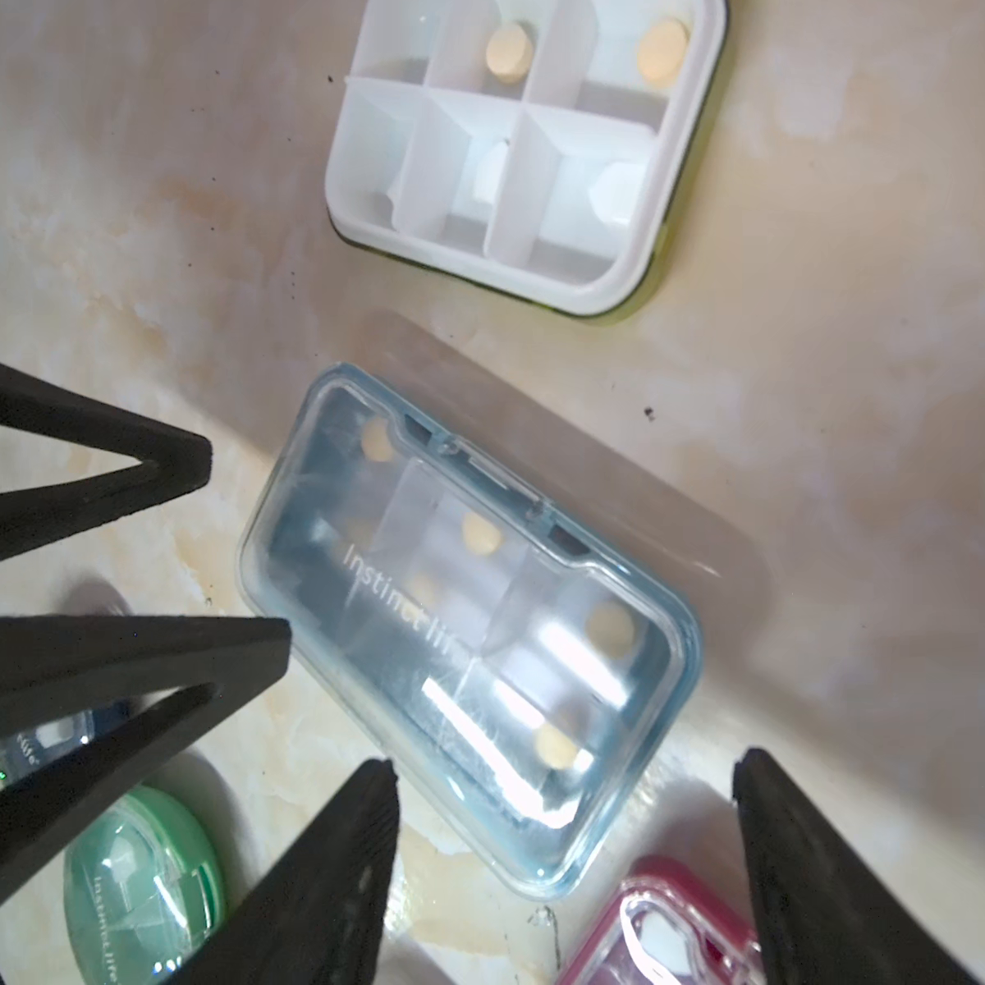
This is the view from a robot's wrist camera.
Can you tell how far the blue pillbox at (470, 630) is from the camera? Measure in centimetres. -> 14.8
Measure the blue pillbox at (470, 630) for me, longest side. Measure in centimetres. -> 12.8
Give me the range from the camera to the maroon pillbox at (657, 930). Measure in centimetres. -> 11.1
